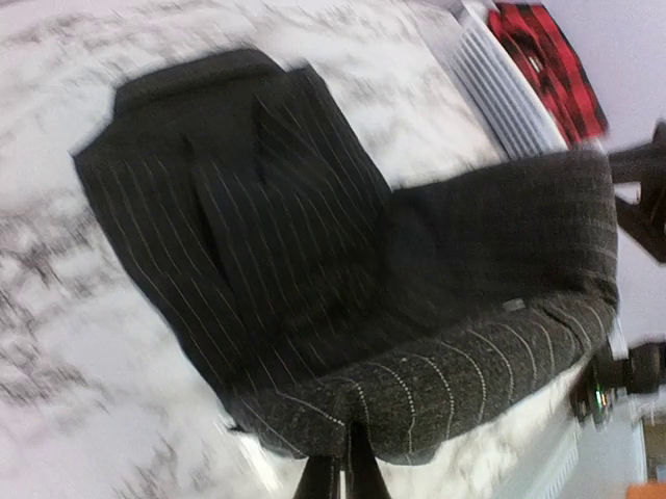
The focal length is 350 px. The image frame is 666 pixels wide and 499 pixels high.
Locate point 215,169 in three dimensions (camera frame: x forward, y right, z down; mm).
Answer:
(260, -97, -68)

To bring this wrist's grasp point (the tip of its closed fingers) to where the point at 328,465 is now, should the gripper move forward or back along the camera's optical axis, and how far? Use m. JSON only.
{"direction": "back", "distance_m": 0.024}

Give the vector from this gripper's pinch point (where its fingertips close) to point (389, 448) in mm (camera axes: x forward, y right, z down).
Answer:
(2, 14, 5)

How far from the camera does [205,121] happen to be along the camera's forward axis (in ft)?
0.89

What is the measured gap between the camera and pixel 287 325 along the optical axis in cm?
25.7

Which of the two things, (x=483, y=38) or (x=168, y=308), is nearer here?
(x=168, y=308)

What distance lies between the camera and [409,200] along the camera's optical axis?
0.31 m

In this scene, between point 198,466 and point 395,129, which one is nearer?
point 198,466

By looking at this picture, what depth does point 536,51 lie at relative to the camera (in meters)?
0.48

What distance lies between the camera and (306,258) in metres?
0.28

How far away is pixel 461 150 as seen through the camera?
429 millimetres

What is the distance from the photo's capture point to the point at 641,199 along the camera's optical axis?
151mm

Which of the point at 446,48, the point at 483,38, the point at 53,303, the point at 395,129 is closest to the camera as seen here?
the point at 53,303

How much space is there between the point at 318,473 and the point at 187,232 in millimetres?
211

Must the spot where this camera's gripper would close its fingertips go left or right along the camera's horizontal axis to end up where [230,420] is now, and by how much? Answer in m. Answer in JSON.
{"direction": "left", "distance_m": 0.076}

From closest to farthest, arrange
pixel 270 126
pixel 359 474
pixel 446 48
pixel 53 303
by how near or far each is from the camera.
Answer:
pixel 359 474 < pixel 53 303 < pixel 270 126 < pixel 446 48

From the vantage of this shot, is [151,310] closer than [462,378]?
No

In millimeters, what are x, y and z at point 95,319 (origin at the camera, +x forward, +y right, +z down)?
(193, -163, 42)

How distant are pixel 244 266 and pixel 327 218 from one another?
8.4cm

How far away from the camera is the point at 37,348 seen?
16.7 centimetres

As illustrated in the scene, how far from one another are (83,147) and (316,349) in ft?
0.80

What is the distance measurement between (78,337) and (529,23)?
74.8 cm

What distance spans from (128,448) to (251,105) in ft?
0.97

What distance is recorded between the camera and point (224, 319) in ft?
0.77

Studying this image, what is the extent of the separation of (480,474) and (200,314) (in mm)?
318

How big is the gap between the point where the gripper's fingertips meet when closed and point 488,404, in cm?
5.6

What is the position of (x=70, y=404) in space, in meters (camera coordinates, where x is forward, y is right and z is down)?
(0.168, -0.175, 0.097)
